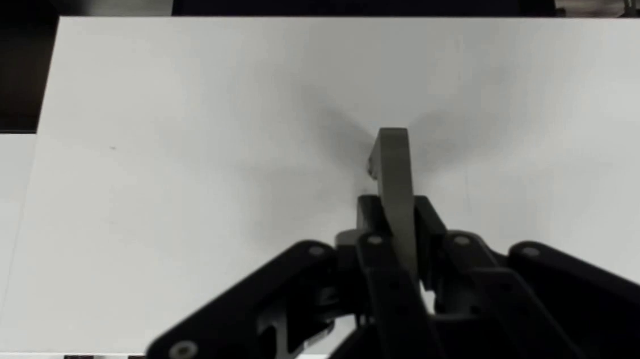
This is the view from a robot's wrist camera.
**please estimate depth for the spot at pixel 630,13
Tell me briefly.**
The spot at pixel 630,13 has a depth from the camera of 83.5 in.

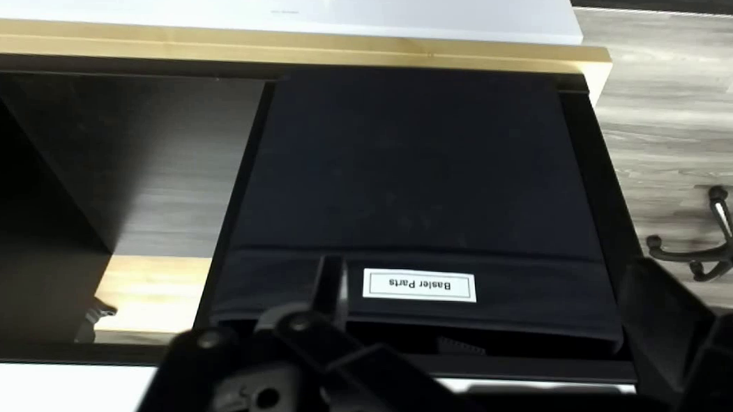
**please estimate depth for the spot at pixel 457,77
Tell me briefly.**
The spot at pixel 457,77 has a depth from the camera of 24.2 in.

